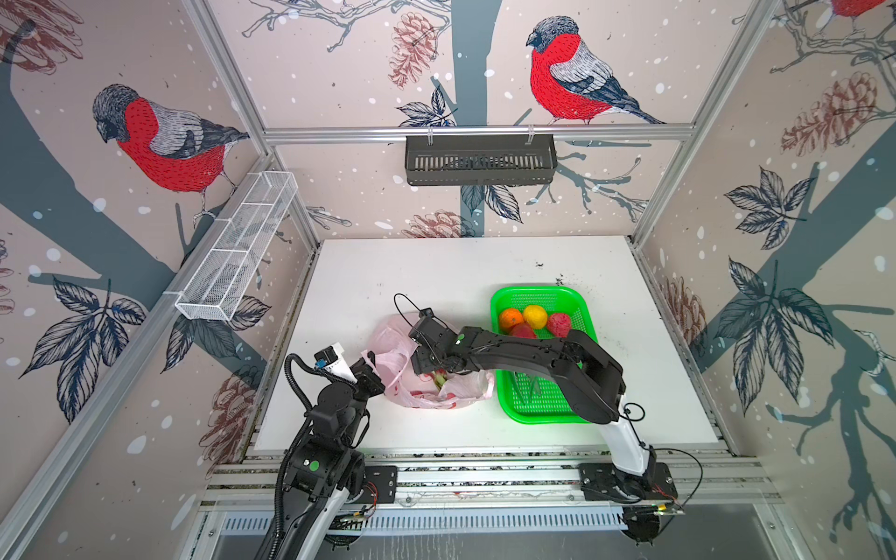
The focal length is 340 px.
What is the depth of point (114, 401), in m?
0.519
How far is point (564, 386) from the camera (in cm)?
51.1
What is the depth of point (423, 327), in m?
0.701
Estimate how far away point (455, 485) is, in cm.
75.6
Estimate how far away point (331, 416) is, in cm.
55.4
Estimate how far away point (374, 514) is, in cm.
70.8
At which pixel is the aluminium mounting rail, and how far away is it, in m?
(428, 481), 0.756 m
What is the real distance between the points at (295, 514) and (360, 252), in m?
0.847
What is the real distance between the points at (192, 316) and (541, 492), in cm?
80.8
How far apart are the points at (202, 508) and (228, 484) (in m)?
0.057
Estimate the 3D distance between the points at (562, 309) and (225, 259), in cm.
86.5
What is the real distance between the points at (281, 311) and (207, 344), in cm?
33.8
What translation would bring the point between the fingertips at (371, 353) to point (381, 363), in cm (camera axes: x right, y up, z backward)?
2.3, -2.2, 0.3
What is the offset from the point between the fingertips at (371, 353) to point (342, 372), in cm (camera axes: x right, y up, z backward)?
-3.1, -1.3, 10.5
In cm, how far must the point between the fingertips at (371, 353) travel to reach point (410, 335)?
13.2
